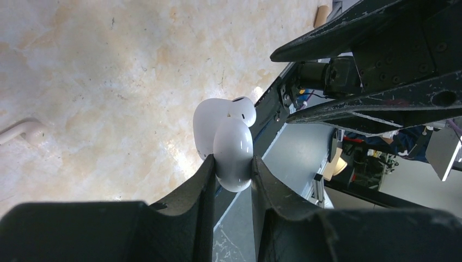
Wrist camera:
Judging from the image, the earbud at [233, 143] is about 4.5 cm long.
From the image, the width of the earbud at [233, 143] is estimated at 2.2 cm.
Looking through the camera, the earbud at [233, 143] is about 12.8 cm away.
